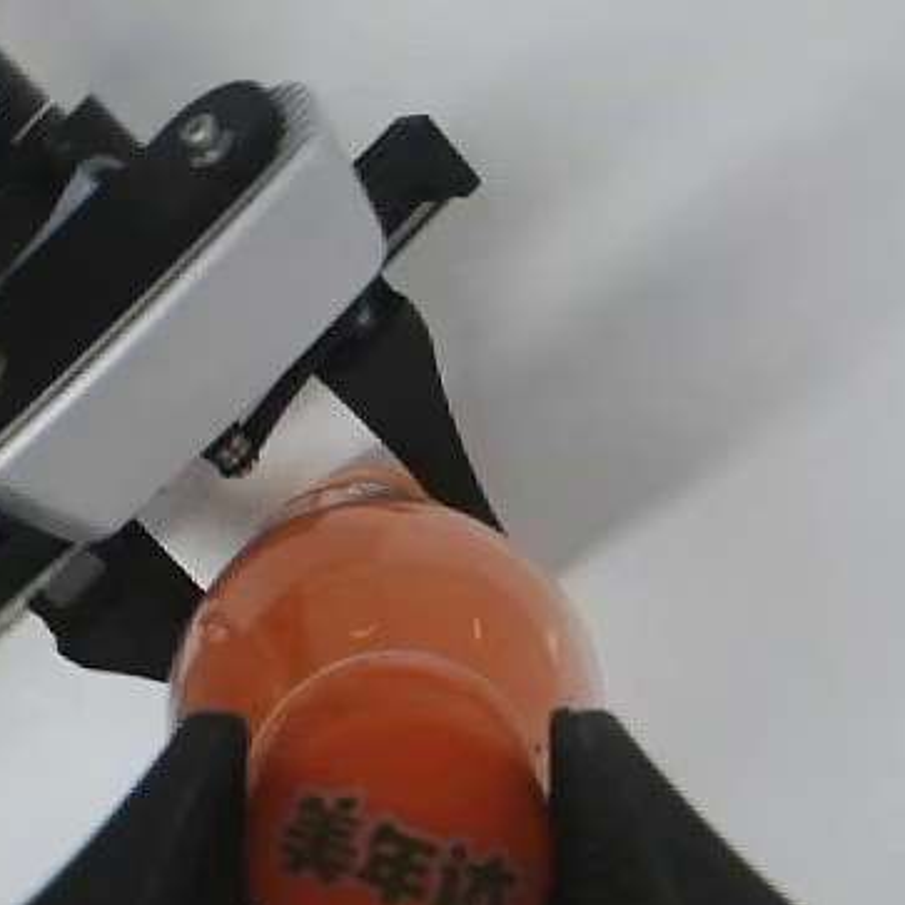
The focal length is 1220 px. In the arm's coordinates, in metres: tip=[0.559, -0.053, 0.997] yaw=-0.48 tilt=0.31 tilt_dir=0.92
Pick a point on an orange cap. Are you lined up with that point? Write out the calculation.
Orange cap: pixel (400, 858)
Where the gripper would land: (403, 808)
Error right in the image ≈ -0.001 m
Error up in the image ≈ -0.002 m
Image right, in the arm's axes = (cos(yaw), sin(yaw)) = (cos(-0.48), sin(-0.48)) = (0.887, -0.462)
Image up, in the arm's axes = (-sin(yaw), cos(yaw)) = (0.462, 0.887)
Move = error right × image right + error up × image up = -0.001 × (0.887, -0.462) + (-0.002) × (0.462, 0.887) = (-0.002, -0.001) m
Goal = tip + move = (0.559, -0.053) + (-0.002, -0.001) = (0.557, -0.054) m
Distance to move = √((-0.002)² + (-0.001)²) = 0.002 m
Lined up (within 0.02 m)? 0.002 < 0.02, so yes
